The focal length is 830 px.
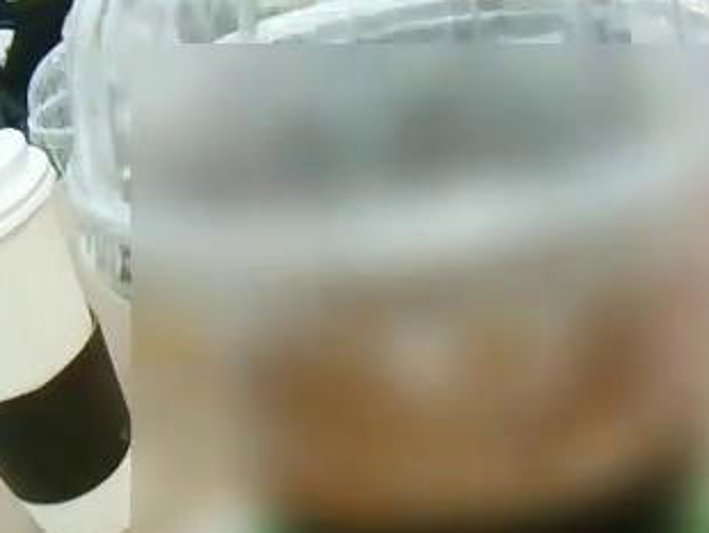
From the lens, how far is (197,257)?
9.1 centimetres

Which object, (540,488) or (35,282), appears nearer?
(540,488)

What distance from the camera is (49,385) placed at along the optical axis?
12.06 inches

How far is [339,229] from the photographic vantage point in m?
0.09

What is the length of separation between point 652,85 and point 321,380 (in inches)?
1.93

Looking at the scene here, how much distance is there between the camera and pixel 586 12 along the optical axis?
0.263ft

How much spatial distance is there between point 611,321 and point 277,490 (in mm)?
46

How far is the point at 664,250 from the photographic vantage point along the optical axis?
0.08m

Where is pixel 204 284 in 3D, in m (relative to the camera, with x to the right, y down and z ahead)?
(-0.017, 0.002, 0.091)

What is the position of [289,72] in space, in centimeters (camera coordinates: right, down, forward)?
(-0.7, -2.0, 8.4)

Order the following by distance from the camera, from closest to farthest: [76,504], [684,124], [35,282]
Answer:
[684,124]
[35,282]
[76,504]

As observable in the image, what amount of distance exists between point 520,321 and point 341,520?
0.04 metres

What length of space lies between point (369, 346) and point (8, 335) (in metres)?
0.24

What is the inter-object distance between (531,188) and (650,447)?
36 mm

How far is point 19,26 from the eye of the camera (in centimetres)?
273.3

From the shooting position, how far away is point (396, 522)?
100mm

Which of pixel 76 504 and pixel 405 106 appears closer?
pixel 405 106

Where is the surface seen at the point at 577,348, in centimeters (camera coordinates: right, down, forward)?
(2.4, 0.9, 8.9)

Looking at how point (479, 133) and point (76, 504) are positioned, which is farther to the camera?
point (76, 504)

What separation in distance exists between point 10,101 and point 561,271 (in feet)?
10.35

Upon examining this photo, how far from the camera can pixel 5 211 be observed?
0.27 meters

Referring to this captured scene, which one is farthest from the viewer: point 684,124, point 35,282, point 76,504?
point 76,504

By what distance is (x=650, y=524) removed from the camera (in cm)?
9.7
